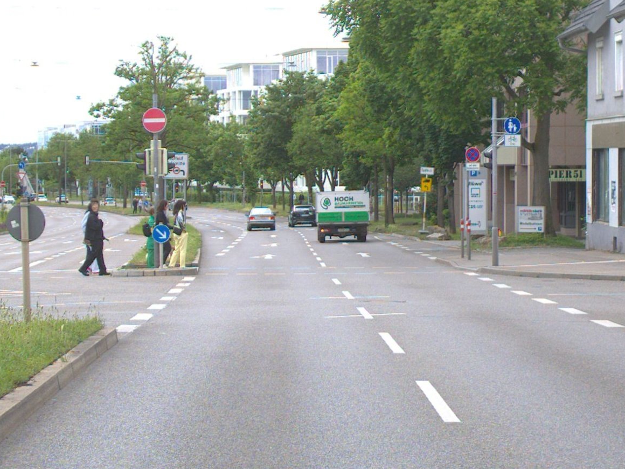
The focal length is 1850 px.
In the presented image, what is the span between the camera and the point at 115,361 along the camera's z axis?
17.5 metres

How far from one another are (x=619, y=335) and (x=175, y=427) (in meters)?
10.9

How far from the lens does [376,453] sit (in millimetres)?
11530

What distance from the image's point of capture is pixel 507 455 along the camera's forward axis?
11.4 meters

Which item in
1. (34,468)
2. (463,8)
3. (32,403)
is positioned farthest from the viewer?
(463,8)

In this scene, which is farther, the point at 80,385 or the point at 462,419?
the point at 80,385

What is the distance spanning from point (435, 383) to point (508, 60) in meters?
43.3

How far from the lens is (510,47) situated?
58.4 metres

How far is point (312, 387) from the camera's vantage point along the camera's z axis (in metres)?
15.5

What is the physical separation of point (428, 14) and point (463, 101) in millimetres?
3053

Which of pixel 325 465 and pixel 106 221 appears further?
pixel 106 221

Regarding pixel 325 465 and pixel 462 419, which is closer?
pixel 325 465

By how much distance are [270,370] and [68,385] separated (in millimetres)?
2944

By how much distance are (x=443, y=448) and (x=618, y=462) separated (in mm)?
1115

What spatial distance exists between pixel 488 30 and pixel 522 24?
1.31m

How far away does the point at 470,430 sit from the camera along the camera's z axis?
1262 cm

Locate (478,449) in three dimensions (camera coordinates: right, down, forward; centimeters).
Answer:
(106, 137, 1184)

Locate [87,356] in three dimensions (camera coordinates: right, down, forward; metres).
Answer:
(-2.04, 1.10, 16.72)

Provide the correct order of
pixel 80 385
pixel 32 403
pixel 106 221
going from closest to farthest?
pixel 32 403, pixel 80 385, pixel 106 221

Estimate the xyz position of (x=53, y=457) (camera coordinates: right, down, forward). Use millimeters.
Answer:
(-1576, 1344, 11203)

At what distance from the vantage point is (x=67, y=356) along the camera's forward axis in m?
16.0

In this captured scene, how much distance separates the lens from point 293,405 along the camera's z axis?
1428cm

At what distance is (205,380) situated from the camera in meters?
15.9
